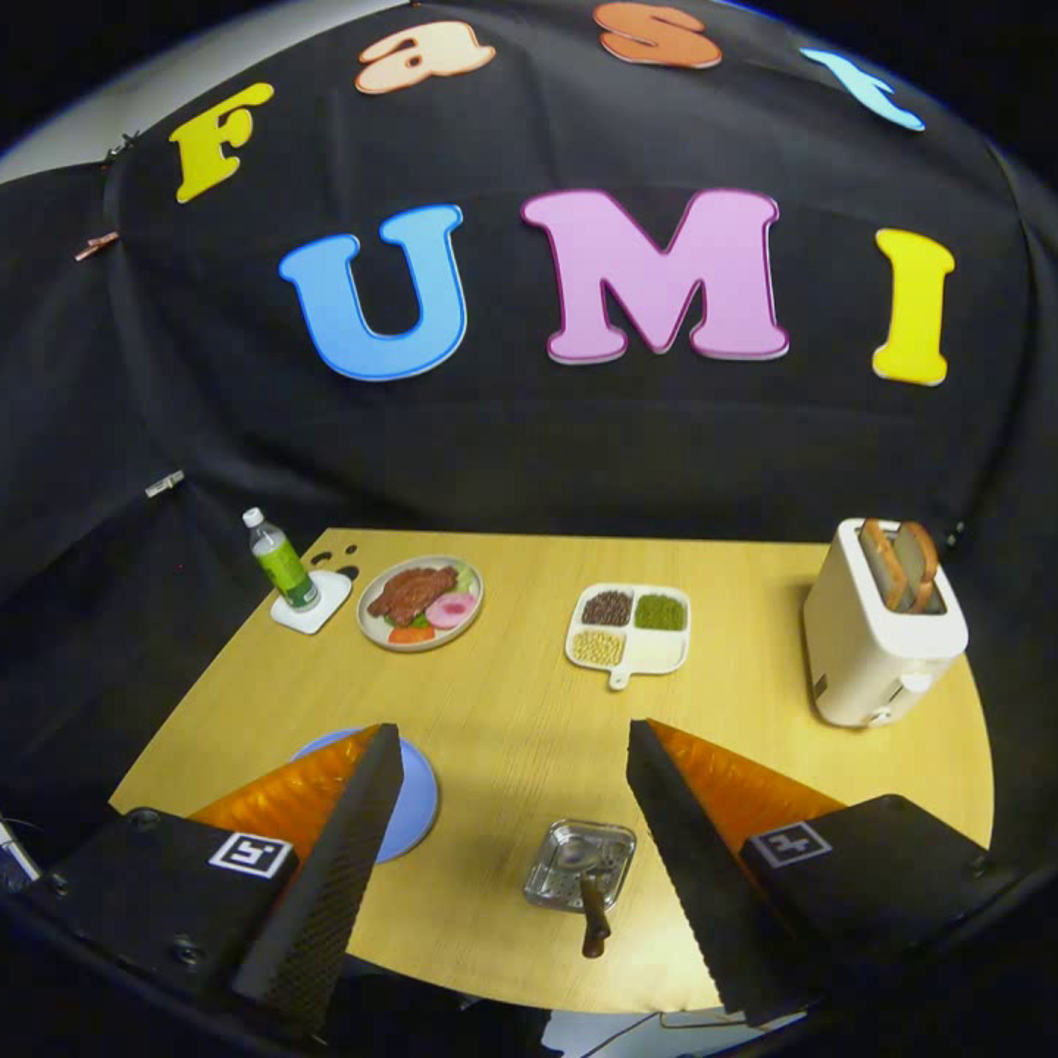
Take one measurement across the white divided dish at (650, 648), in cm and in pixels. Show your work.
True size ≈ 16.0 cm
Edges: (565, 637), (688, 637)
Size in pixels = 688 - 565 = 123 px
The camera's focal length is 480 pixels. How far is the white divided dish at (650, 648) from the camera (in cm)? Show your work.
Distance from the camera = focal length × true size / size in pixels = 480 × 16.0 / 123 = 62.4 cm
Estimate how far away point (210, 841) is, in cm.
6.1
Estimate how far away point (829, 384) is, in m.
0.58
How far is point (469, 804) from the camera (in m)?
0.44
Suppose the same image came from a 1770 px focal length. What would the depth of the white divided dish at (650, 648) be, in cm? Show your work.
Distance from the camera = focal length × true size / size in pixels = 1770 × 16.0 / 123 = 230.2 cm
